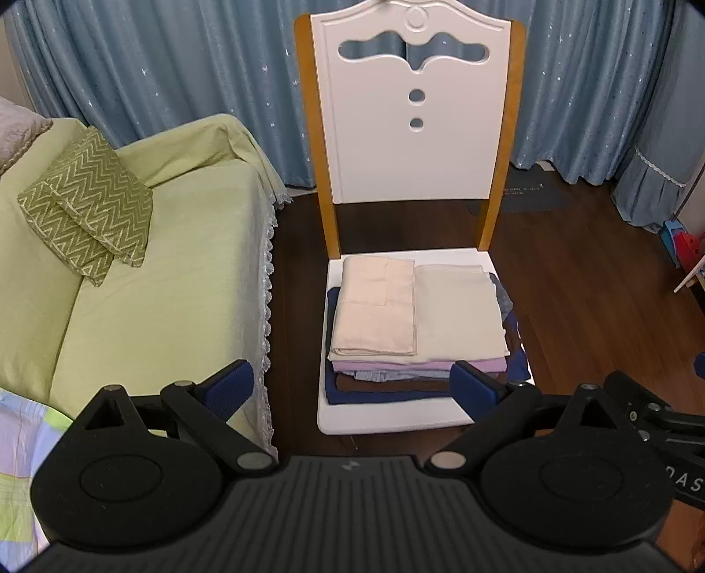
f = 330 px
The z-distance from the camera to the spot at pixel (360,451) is 856 millimeters.
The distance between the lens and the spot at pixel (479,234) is 673 millimeters.
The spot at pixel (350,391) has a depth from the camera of 493 millimeters.
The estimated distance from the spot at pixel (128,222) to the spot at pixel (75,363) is 407 millimeters.
